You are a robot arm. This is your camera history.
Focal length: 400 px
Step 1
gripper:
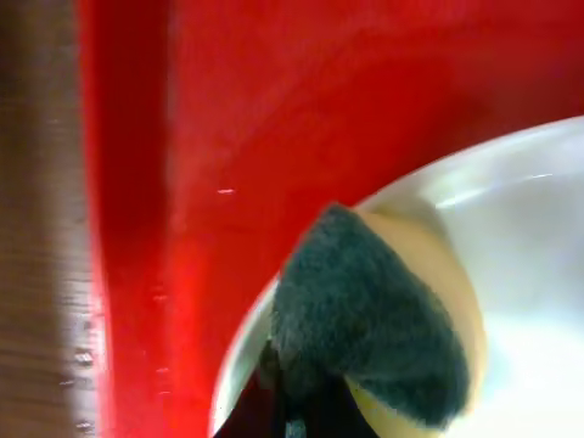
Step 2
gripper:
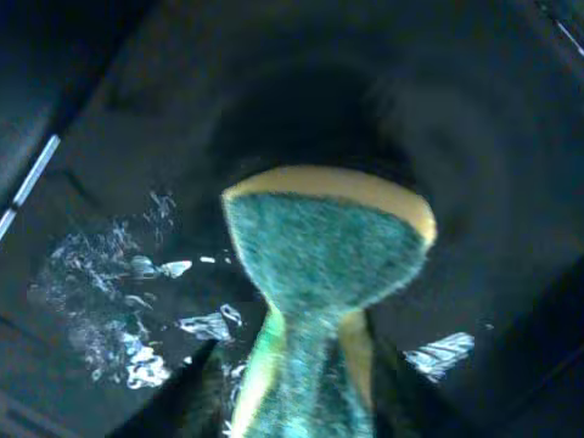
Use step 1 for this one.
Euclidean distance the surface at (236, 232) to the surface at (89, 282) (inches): 2.2
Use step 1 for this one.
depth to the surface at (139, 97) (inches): 4.3
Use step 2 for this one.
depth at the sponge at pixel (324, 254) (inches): 3.4
